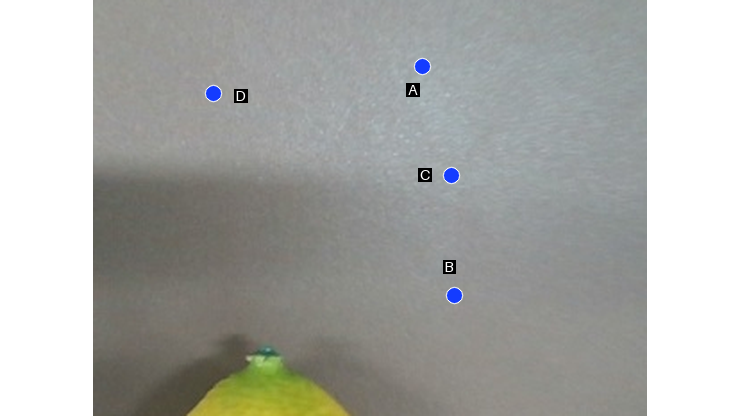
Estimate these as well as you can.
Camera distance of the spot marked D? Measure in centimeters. 18.4
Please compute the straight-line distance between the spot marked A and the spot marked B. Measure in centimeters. 6.3
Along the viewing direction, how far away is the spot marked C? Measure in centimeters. 19.3
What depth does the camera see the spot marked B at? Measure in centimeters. 19.5
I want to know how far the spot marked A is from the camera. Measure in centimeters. 19.0
